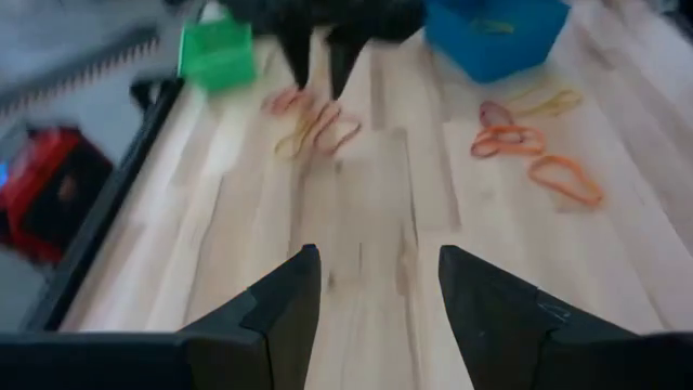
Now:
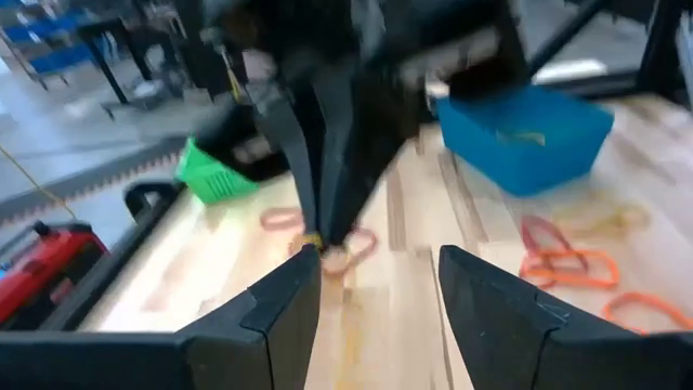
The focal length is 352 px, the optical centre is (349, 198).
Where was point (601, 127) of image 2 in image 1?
[559, 17]
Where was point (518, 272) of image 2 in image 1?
[471, 144]
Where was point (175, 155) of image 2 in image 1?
[148, 46]
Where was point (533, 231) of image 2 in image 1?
[488, 112]
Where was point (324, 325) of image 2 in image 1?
[321, 188]
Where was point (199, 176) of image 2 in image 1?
[200, 68]
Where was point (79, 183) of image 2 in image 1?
[48, 82]
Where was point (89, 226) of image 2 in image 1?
[76, 128]
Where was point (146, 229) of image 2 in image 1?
[155, 125]
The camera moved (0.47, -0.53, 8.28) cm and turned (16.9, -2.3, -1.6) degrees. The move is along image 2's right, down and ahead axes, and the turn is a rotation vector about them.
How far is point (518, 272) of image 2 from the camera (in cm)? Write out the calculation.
Same point in image 1: (471, 144)
Lens distortion: small
With the camera's turn undone = (471, 144) rotated by (-16.9, 2.3, 1.6) degrees = (487, 252)
Shift in x = 487 - 518 = -31 px
Pixels from centre = 487 - 349 = 138 px
Depth = (focal length × move right - pixels from centre × move ahead) / shift = (352 × 0.47 - 138 × 8.28) / (-31) = (165.44 - 1142.64) / (-31) = -977.2 / (-31) = 31.5 cm
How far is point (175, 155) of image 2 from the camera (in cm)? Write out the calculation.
Same point in image 1: (148, 46)
Lens distortion: small
With the camera's turn undone = (148, 46) rotated by (-16.9, 2.3, 1.6) degrees = (183, 155)
Shift in x = 183 - 175 = 8 px, too small to triangulate
Depth ≈ 281.5 cm
